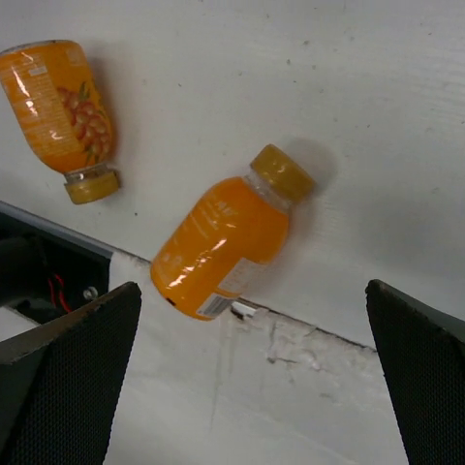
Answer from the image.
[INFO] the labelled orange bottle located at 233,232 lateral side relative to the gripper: left
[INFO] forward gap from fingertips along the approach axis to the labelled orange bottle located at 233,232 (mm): 65
